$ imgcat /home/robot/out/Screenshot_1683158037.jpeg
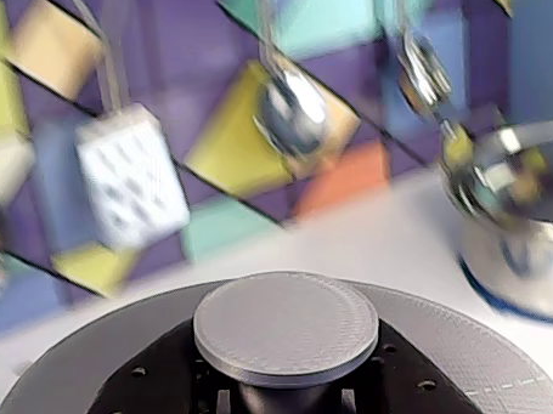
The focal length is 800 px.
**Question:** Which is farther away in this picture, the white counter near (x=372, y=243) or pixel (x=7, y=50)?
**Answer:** The white counter near (x=372, y=243).

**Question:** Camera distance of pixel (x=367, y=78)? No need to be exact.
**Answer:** 364 millimeters.

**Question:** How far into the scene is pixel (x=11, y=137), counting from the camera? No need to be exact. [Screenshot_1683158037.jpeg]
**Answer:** 288 millimeters.

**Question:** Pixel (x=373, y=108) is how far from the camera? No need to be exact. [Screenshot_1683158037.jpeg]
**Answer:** 371 millimeters.

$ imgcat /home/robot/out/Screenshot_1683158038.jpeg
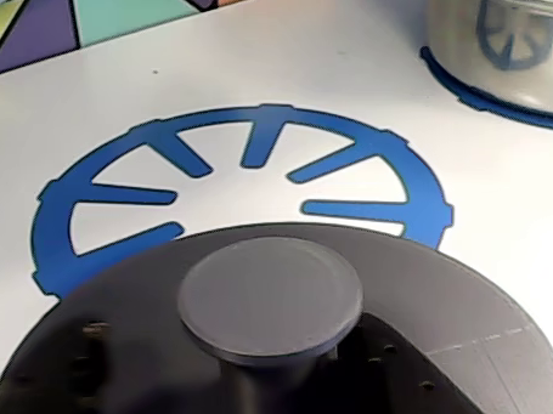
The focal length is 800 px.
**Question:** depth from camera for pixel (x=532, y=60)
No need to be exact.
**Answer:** 205 millimeters.

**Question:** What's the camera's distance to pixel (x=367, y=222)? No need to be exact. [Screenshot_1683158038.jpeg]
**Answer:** 182 millimeters.

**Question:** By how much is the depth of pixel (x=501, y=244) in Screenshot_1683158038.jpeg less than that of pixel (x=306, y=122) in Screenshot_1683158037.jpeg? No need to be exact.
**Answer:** 152 millimeters.

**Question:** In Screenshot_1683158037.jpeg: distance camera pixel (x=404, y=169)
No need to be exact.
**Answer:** 394 millimeters.

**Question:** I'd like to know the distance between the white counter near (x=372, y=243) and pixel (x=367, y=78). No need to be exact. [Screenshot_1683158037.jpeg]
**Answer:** 77 millimeters.

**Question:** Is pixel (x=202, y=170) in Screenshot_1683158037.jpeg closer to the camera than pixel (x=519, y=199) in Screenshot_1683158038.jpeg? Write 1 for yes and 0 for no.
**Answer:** 0

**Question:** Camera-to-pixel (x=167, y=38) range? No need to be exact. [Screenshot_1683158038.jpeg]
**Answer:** 276 millimeters.

